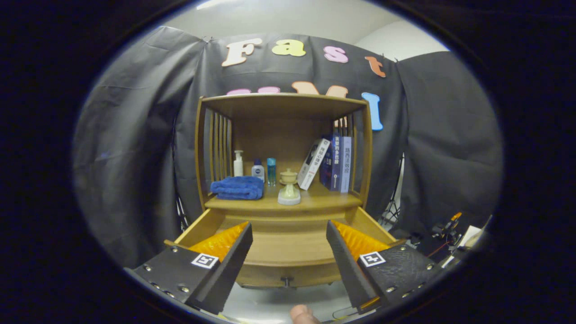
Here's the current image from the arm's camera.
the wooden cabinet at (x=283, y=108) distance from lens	52.1cm
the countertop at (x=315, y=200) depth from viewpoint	49.3cm
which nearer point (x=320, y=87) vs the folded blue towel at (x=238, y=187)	The folded blue towel at (x=238, y=187)
